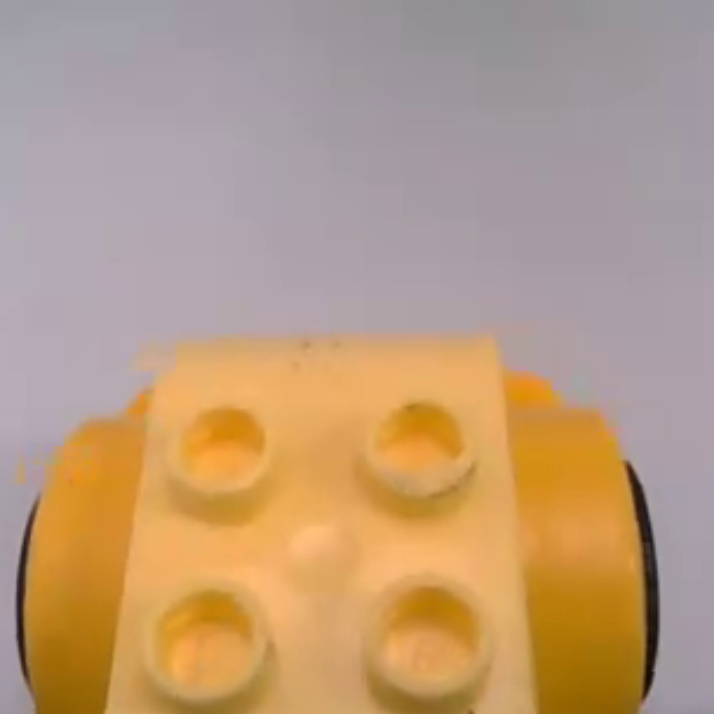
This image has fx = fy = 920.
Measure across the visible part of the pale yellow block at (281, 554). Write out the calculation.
Physical size ≈ 3.2 cm
Endpoints: (127, 556), (519, 551)
Apparent size = √((519 − 127)² + (556 − 551)²) = 392 px
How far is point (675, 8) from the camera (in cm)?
17.9
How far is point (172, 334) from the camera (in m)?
0.14
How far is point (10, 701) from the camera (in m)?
0.11
